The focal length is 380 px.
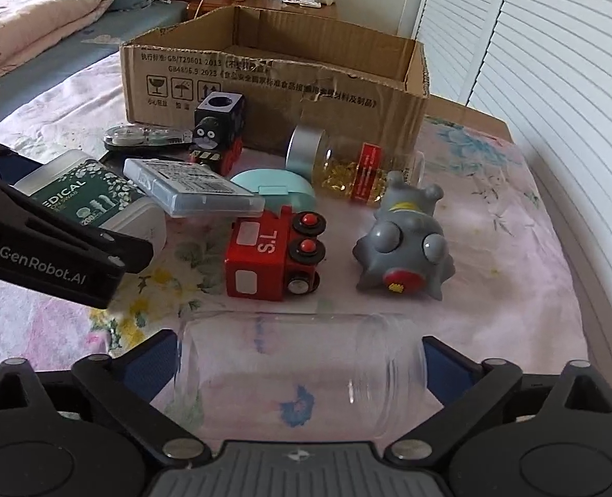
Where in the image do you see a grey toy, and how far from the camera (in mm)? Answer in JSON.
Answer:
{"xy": [405, 250], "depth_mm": 205}

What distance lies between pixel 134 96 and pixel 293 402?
0.280 m

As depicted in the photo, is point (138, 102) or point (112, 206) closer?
point (112, 206)

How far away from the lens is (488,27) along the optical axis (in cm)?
67.2

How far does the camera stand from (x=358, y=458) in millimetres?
55

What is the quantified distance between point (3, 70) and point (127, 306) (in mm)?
810

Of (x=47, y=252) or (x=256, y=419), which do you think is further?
(x=256, y=419)

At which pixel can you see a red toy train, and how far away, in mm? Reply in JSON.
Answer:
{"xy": [275, 255], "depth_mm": 191}

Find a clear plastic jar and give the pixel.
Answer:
(301, 380)

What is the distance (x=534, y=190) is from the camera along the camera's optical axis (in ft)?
1.123

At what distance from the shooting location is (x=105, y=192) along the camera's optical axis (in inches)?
7.31

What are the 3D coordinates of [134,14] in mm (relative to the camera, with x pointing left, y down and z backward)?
(522, -720, -943)

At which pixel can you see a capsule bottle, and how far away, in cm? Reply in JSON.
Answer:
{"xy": [353, 167], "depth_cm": 25.5}

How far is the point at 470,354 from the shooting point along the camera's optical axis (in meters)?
0.196

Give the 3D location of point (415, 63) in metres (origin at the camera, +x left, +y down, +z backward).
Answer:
(-0.125, -0.210, -0.392)

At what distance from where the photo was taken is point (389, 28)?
1.387 m

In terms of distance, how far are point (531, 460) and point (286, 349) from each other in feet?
0.479

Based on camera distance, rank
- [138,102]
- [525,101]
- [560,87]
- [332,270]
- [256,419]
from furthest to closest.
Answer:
[525,101]
[560,87]
[138,102]
[332,270]
[256,419]

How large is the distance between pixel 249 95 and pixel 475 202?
0.665 feet

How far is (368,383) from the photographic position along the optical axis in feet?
0.583

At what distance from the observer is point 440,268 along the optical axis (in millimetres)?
209
